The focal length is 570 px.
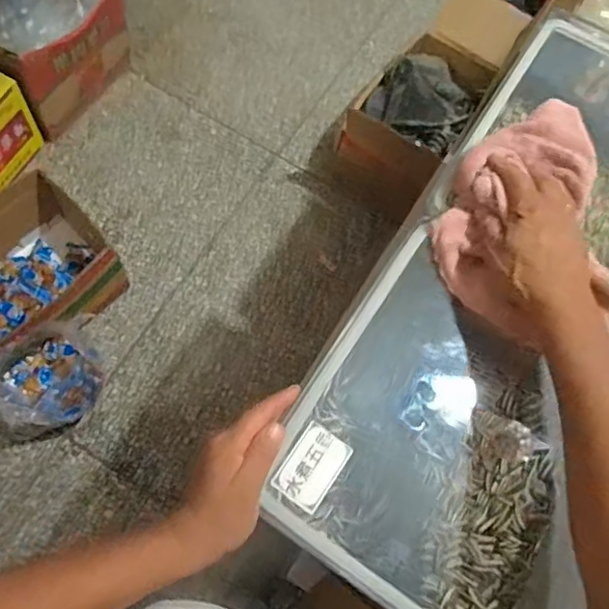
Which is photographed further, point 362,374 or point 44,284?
point 44,284

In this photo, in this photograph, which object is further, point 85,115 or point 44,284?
point 85,115

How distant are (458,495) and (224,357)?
3.099 feet

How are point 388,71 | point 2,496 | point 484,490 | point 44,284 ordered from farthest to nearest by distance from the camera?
point 388,71
point 44,284
point 2,496
point 484,490

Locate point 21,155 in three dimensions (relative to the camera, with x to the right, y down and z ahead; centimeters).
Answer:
(-79.5, -41.7, 151.1)

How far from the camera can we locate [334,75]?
6.116 ft

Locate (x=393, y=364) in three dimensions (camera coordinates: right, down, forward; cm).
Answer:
(9.3, 6.5, 62.7)

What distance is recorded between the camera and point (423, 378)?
62.9cm

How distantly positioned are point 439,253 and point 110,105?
1497mm

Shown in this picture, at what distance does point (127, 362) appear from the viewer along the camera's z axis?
4.669ft

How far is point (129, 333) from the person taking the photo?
1449 mm

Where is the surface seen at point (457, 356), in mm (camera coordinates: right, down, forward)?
(164, 57, 638)

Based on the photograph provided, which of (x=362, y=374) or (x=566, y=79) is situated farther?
(x=566, y=79)

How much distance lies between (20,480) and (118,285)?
1.710 ft

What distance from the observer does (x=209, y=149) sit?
1.679m

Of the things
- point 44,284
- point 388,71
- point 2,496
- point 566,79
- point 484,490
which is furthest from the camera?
point 388,71

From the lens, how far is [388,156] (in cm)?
147.8

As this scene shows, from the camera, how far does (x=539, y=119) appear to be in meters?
0.568

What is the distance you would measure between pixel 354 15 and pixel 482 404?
5.640ft

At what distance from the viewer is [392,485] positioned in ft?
1.944

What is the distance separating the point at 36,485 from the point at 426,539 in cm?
104.8

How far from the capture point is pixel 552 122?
0.562m

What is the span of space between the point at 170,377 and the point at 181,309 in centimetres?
18.7
